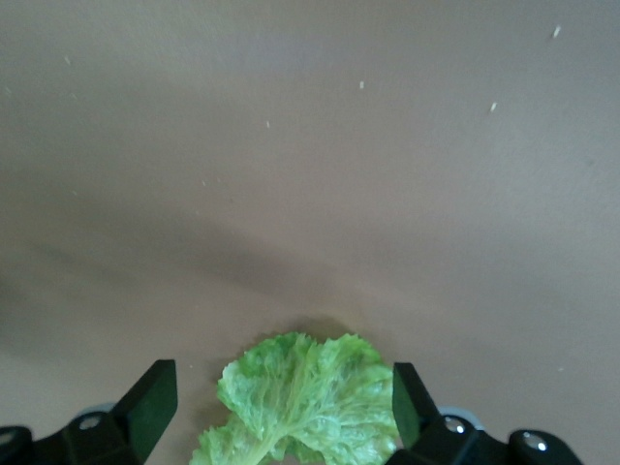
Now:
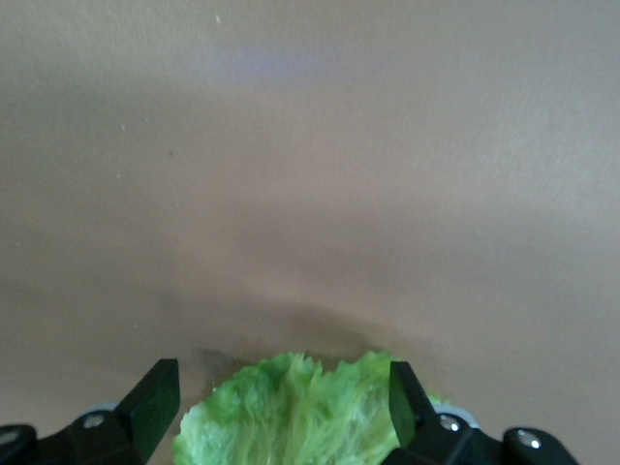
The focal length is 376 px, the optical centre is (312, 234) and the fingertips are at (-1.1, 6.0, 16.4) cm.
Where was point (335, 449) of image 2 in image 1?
[321, 395]
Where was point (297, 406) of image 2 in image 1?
[299, 367]
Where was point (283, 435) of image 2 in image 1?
[288, 386]
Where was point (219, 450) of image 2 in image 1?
[245, 393]
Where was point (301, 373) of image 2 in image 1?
[303, 345]
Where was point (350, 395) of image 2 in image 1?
[333, 362]
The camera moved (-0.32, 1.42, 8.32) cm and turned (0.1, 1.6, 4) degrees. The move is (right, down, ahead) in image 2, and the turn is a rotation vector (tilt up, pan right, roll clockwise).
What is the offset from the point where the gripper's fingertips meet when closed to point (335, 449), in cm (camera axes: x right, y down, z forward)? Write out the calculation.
Match in image 1: (321, 395)
Lens distortion: small
With the camera's turn undone = (321, 395) rotated by (-0.1, -1.6, -4) degrees = (322, 395)
Disparity in y = 395 - 449 = -54 px
Pixels from centre = 395 - 234 = 161 px
Depth = (focal length * move down - pixels from centre * move ahead) / disparity = (376 * 1.42 - 161 * 8.32) / (-54) = (533.92 - 1339.52) / (-54) = -805.6 / (-54) = 14.9 cm
Right of the camera = (x - centre x) * depth / focal length = (335 - 312) * 14.9 / 376 = 0.9 cm
Down from the camera = (y - centre y) * depth / focal length = (449 - 234) * 14.9 / 376 = 8.5 cm
From the fingertips = (right, down, depth) - fingertips = (0.9, 8.5, 14.9) - (-1.1, 6.0, 16.4) = (2.0, 2.5, -1.5) cm
Between the fingers? no
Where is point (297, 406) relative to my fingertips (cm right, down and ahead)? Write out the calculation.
Match in image 1: (299, 367)
Lens distortion: small
With the camera's turn undone = (299, 367) rotated by (-0.1, -1.6, -4) degrees = (298, 369)
Disparity in y = 369 - 406 = -37 px
Pixels from centre = 369 - 234 = 135 px
Depth = (focal length * move down - pixels from centre * move ahead) / disparity = (376 * 1.42 - 135 * 8.32) / (-37) = (533.92 - 1123.2) / (-37) = -589.28 / (-37) = 15.9 cm
Right of the camera = (x - centre x) * depth / focal length = (297 - 312) * 15.9 / 376 = -0.6 cm
Down from the camera = (y - centre y) * depth / focal length = (406 - 234) * 15.9 / 376 = 7.3 cm
From the fingertips = (right, down, depth) - fingertips = (-0.6, 7.3, 15.9) - (-1.1, 6.0, 16.4) = (0.5, 1.3, -0.5) cm
Between the fingers? maybe
